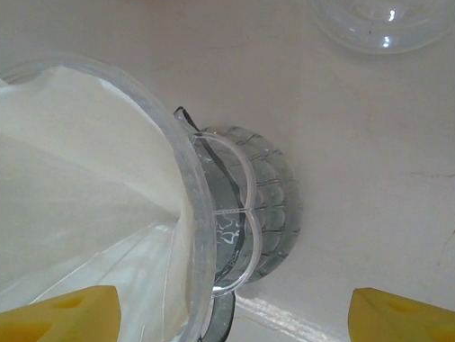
<question>If a reach ended at the filter @ (51, 197) instead of the dripper @ (198, 224), which way must the arm go to fix it, right or left?</question>
<answer>right</answer>
<question>Does a tool sliding straight from the dripper @ (198, 224) to the filter @ (51, 197) move toward the image's left edge?</question>
<answer>yes</answer>
